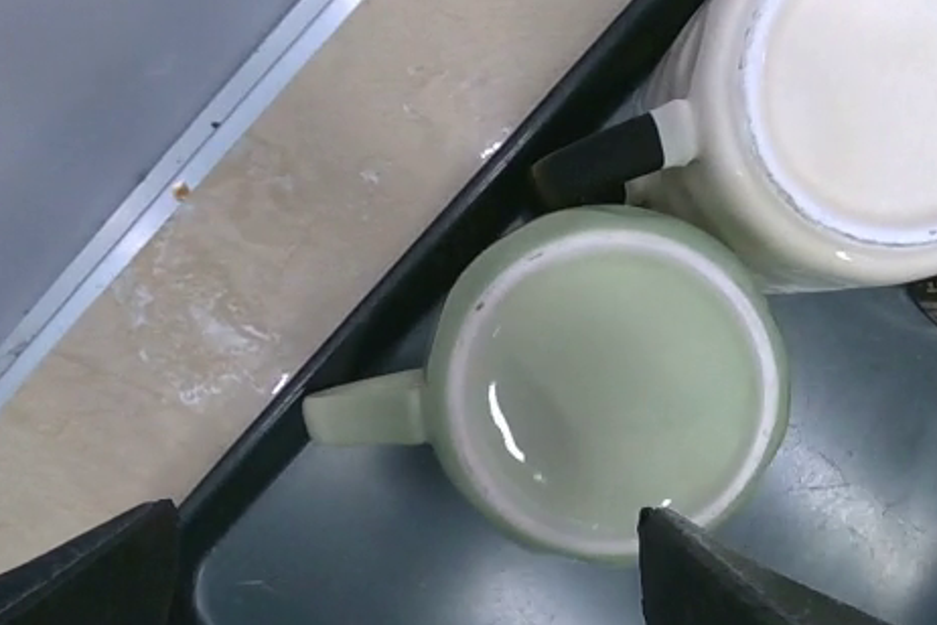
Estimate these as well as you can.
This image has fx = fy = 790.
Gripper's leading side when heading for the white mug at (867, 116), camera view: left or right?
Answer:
right
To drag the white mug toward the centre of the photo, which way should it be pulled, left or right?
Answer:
left
